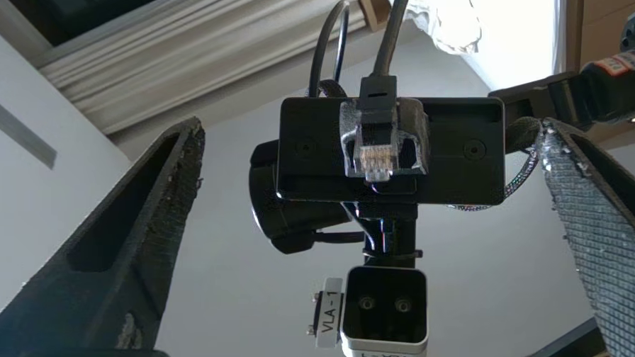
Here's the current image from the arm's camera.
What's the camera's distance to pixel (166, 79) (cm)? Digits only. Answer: 263.6
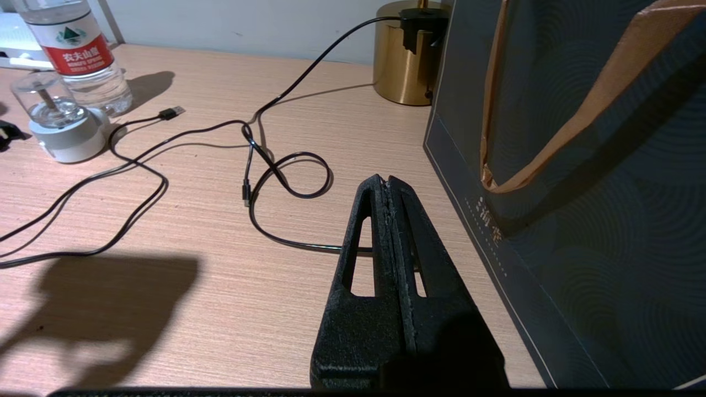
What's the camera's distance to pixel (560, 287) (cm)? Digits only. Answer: 22.3
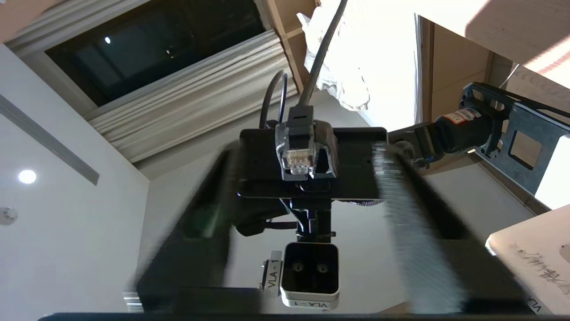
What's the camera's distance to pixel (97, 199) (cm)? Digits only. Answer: 214.3
